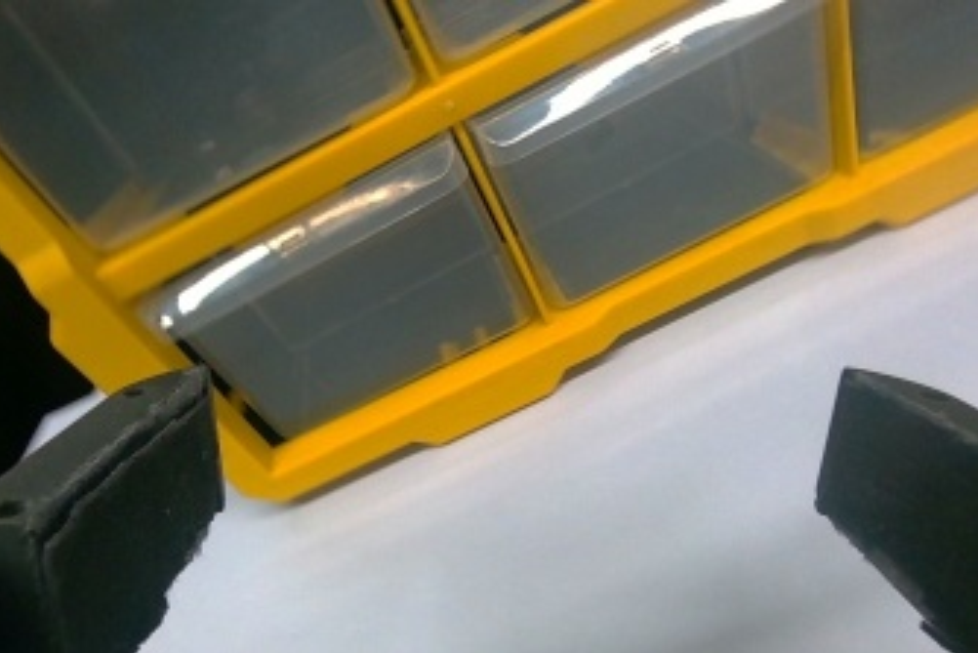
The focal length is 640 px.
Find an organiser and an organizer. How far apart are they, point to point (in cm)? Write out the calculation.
Organiser: pixel (672, 136), depth ≈ 21.1 cm
Organizer: pixel (780, 124), depth ≈ 21.6 cm
Gap in the image plane ≈ 3.9 cm
Depth gap = 21.6 - 21.1 = 0.5 cm
Distance = √(gap in the image plane² + depth gap²) = √(3.9² + 0.5²) = 3.9 cm
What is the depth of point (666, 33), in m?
0.18
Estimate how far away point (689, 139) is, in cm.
21.3
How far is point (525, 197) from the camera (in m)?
0.21
